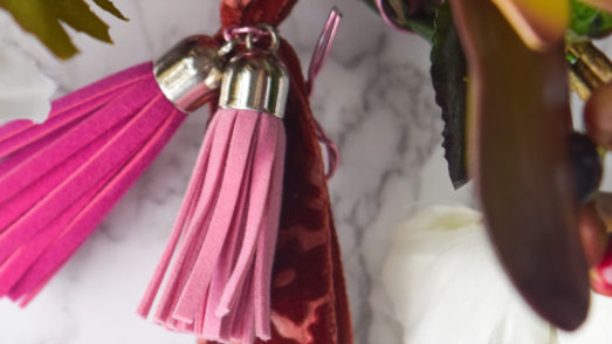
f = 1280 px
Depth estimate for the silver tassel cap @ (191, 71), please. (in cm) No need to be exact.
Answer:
Depth: 22cm.
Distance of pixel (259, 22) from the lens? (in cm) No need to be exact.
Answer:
Its depth is about 21cm.
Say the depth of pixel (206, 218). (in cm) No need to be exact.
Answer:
About 21cm.
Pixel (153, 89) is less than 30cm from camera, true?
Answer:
Yes.
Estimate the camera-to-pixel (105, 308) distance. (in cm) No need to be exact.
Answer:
Estimated at 24cm.
